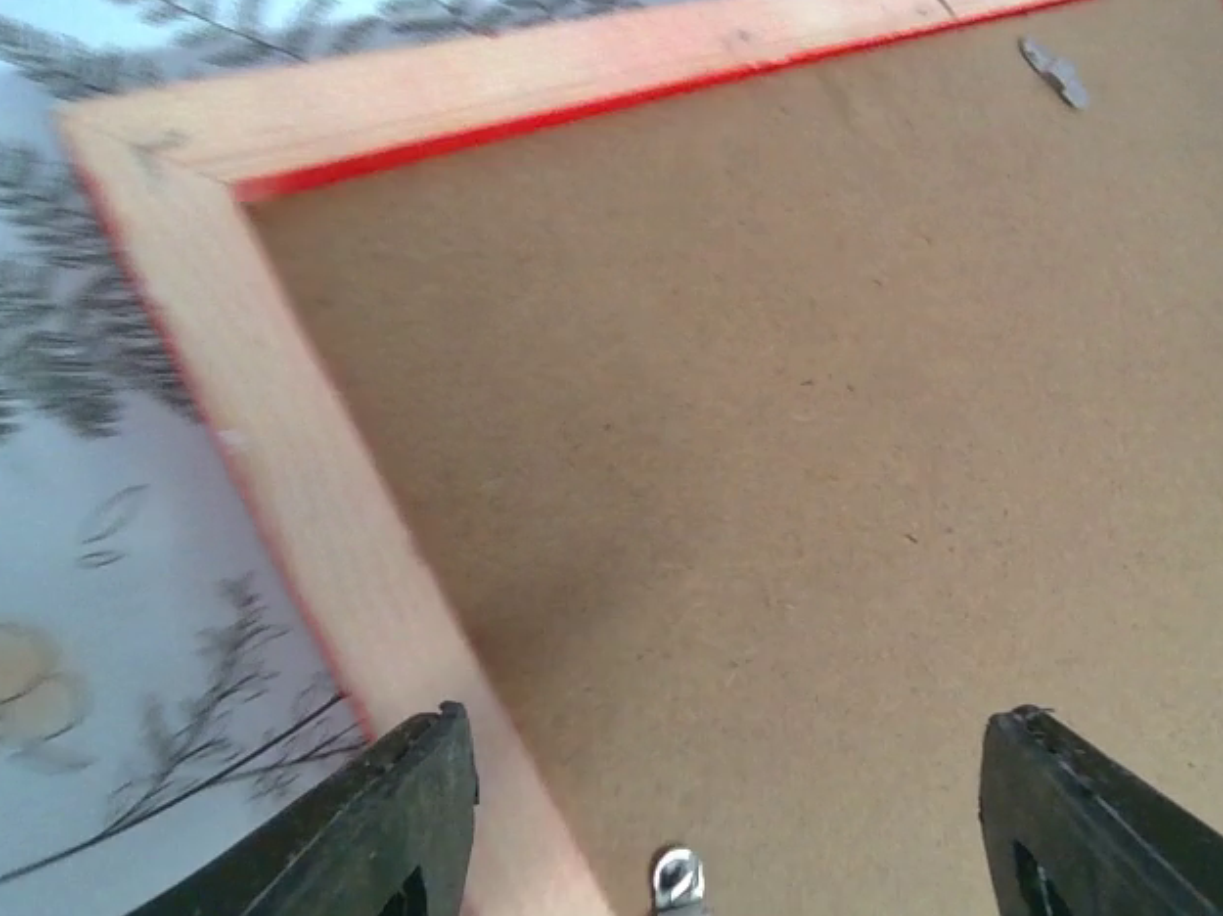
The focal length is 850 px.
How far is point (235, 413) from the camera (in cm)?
11.5
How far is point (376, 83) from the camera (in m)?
0.14
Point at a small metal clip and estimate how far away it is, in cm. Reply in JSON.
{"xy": [1055, 69], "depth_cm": 21.8}
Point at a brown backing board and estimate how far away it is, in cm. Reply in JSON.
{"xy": [899, 412], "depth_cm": 16.9}
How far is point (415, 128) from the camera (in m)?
0.14
